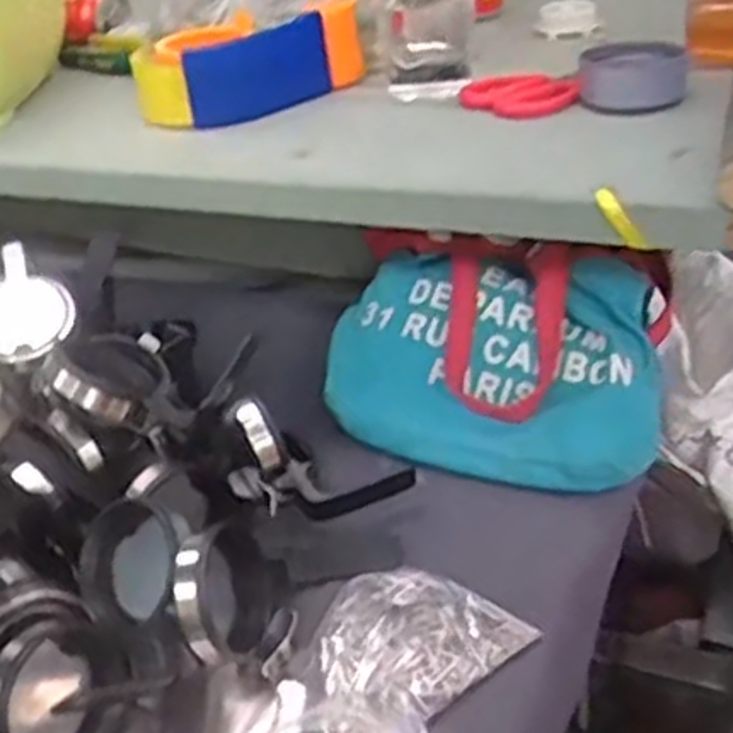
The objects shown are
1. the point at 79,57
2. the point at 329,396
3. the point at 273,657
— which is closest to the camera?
the point at 273,657

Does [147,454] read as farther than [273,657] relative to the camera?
Yes

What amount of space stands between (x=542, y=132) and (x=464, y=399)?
0.176m

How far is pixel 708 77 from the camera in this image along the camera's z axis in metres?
0.720

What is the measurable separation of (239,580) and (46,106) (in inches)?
17.41

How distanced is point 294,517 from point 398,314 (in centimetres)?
16.1

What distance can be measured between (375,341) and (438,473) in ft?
0.336

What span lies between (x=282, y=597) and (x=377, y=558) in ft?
0.194

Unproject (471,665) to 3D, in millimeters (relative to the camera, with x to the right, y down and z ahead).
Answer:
(53, 153, 550)

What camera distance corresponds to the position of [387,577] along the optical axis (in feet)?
1.967

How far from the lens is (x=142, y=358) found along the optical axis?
26.45 inches

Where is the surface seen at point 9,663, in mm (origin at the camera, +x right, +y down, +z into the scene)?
(-173, 144, 511)

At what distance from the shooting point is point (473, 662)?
21.70 inches

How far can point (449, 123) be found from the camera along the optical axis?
2.306 feet

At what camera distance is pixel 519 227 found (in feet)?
1.992

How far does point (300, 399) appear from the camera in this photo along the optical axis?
0.859 metres

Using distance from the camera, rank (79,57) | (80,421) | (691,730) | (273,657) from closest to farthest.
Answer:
(273,657) < (80,421) < (79,57) < (691,730)

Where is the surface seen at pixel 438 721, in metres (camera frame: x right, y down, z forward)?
(0.035, 0.173, 0.524)

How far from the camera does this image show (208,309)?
85.9cm

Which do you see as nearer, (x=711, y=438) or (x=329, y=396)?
(x=329, y=396)

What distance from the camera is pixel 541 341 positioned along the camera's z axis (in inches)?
26.79

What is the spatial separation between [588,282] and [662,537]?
0.621 m

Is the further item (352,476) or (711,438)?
(711,438)
